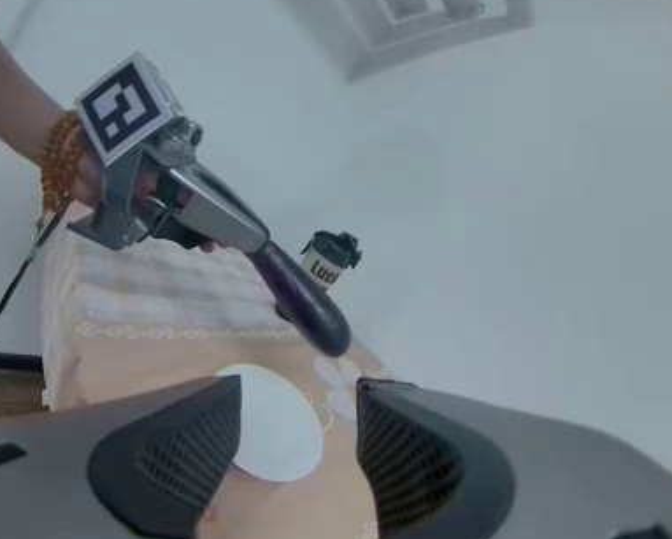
**Question:** In terms of depth, which comes first from the camera: point x=393, y=95 or point x=81, y=178?
**Answer:** point x=81, y=178

**Question:** Looking at this photo, what's the depth of point x=378, y=64?
**Answer:** 85.3cm

**Question:** Along the viewing direction, how far away is point x=81, y=151?
**Answer:** 14.5cm

**Question:** Find the distance between point x=283, y=429 and the camera.
**Answer:** 29.4cm

**Question:** i need the depth for point x=509, y=53
**Answer:** 60.9cm

